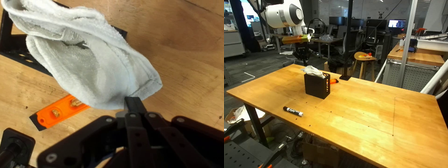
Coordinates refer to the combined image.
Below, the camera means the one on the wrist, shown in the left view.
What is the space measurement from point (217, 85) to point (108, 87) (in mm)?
245

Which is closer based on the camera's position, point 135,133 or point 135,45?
point 135,133

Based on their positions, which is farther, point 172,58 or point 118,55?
point 172,58

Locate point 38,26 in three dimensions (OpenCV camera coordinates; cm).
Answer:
(-7.4, -5.8, 16.9)

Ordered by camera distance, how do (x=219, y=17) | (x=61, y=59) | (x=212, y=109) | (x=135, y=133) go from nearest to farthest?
(x=135, y=133) → (x=61, y=59) → (x=219, y=17) → (x=212, y=109)

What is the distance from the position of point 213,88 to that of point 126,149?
0.292 metres

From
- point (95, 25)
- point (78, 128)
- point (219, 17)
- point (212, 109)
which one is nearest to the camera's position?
point (95, 25)

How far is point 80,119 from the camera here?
36.1cm

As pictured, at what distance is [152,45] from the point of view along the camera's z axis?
307 millimetres

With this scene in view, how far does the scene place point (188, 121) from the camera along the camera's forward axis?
12.1cm

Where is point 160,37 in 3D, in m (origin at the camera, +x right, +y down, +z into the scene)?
(0.083, -0.080, 0.303)

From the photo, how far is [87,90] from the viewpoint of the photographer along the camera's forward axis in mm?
173

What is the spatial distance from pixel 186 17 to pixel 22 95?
34.7 cm

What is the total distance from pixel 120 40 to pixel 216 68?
23.3 cm

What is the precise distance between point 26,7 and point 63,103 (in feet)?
0.682

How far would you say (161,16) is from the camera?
0.961 feet

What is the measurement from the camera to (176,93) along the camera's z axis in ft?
1.080

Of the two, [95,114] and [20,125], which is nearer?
[95,114]

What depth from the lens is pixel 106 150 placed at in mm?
121

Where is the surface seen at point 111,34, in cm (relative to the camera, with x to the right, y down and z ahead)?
(-0.1, -4.4, 15.4)

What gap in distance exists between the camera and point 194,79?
0.320m

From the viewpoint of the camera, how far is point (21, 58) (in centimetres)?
20.1

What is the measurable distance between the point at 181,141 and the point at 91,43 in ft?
0.366
